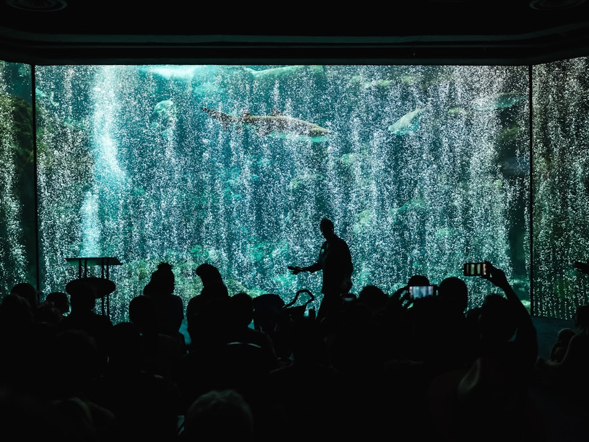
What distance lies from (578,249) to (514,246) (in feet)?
21.7

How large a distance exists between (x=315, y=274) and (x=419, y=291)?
12935mm

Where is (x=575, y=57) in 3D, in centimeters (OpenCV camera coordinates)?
(393, -228, 769)

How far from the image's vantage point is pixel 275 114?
1745 cm

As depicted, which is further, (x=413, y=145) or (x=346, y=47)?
(x=413, y=145)

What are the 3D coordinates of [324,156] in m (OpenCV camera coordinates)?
(0.94, -2.00, 17.07)

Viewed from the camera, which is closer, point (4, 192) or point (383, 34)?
point (383, 34)

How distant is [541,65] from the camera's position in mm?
8304

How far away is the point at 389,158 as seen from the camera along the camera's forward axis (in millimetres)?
17219

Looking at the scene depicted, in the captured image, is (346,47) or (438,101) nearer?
(346,47)

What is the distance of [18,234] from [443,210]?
37.7 feet

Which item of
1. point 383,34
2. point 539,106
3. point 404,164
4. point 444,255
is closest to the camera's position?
point 383,34

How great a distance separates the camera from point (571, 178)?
7755 millimetres

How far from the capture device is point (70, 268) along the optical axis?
12612 mm

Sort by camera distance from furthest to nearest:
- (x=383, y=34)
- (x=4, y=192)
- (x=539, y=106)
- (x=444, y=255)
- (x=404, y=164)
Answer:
(x=404, y=164) → (x=444, y=255) → (x=4, y=192) → (x=539, y=106) → (x=383, y=34)

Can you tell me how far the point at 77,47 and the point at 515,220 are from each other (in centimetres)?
1025

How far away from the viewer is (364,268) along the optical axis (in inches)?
653

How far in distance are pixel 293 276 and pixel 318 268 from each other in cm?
1105

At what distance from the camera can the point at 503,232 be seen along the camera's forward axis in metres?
14.9

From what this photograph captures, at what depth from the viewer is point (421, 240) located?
639 inches

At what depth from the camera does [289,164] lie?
59.1 feet

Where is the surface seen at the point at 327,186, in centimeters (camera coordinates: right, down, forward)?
(103, -108, 1693)

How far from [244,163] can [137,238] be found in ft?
14.0
